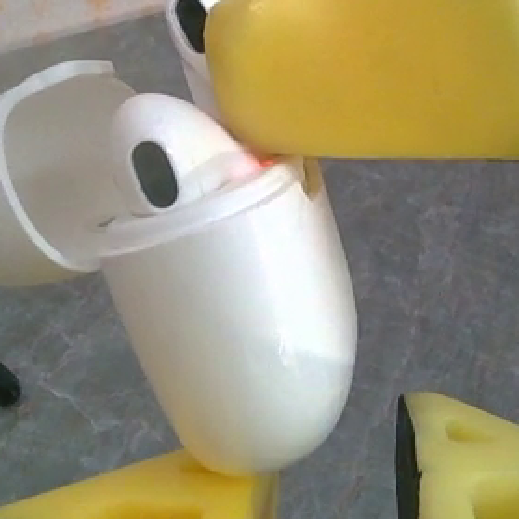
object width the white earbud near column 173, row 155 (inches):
0.4
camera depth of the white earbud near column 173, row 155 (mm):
71
